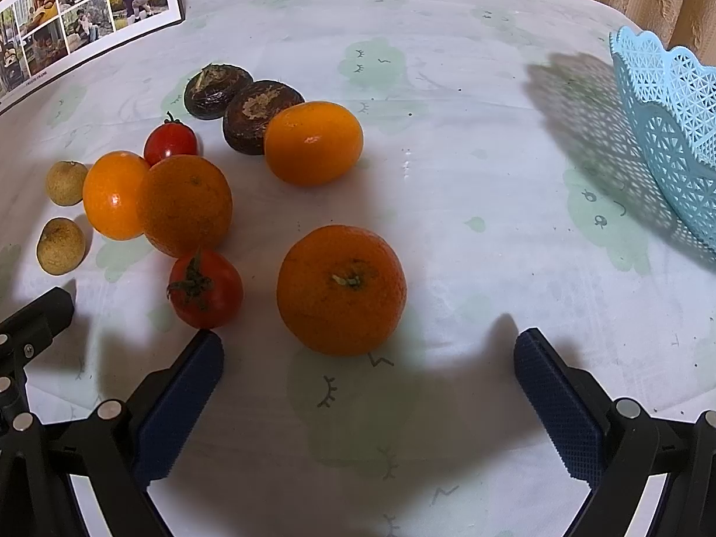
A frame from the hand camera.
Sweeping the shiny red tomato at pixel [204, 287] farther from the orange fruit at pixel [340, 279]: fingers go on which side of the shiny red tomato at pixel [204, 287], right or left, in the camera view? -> right
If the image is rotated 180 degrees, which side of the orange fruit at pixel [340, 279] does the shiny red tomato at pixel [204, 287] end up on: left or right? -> right
